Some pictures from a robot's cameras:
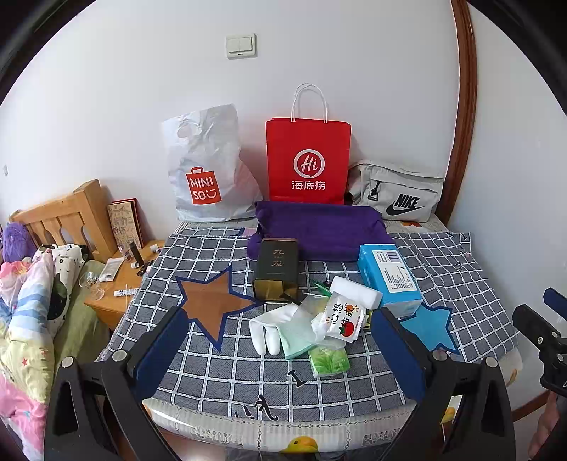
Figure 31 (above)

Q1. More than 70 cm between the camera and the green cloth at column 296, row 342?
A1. nope

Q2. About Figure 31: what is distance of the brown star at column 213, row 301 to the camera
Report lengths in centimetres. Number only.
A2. 39.5

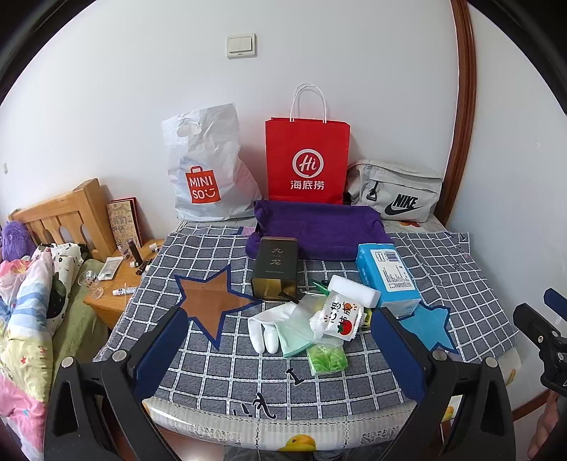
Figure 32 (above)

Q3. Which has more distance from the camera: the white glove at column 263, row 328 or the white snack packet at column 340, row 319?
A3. white glove

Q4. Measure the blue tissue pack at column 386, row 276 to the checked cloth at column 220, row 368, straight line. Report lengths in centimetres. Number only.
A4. 32.9

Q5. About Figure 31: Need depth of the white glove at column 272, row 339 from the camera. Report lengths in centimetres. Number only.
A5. 31.6

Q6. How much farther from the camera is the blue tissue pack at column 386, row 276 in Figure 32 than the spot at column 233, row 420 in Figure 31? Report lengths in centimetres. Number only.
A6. 14.3

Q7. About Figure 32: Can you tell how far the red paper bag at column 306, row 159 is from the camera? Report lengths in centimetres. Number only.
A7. 55.8

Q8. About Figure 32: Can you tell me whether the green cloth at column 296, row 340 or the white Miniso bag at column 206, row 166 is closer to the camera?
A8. green cloth

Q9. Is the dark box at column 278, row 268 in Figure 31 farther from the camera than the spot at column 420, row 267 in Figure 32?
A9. nope

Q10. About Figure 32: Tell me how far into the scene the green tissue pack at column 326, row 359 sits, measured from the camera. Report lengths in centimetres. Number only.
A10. 28.9

